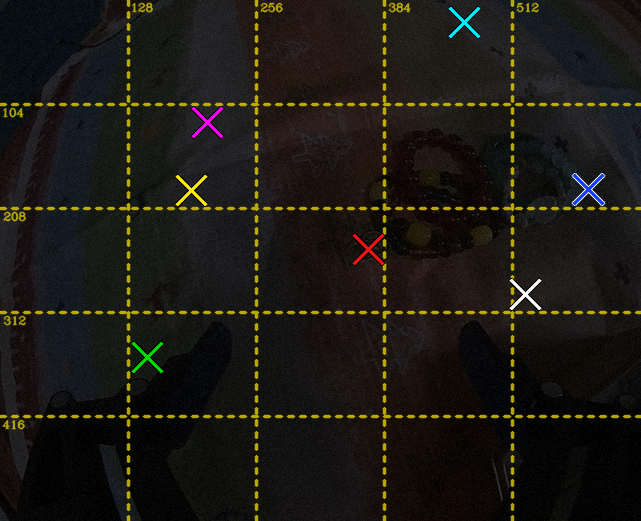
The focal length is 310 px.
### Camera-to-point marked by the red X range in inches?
7

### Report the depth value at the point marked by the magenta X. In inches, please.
9

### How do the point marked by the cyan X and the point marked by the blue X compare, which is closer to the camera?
point marked by the blue X

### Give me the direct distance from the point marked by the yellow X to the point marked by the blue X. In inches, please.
12

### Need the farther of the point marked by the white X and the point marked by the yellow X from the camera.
point marked by the yellow X

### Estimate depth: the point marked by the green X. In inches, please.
7

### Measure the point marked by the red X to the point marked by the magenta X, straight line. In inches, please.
7

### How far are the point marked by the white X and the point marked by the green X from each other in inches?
10

